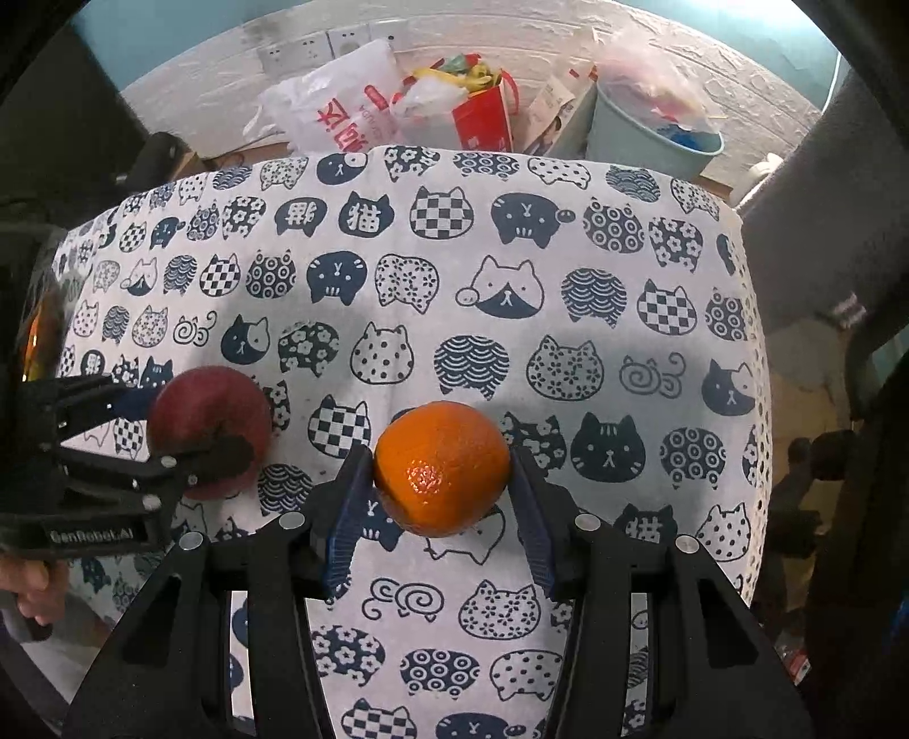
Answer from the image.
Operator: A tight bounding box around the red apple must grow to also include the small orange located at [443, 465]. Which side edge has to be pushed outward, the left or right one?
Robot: Right.
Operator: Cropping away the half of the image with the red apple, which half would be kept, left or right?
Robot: Right.
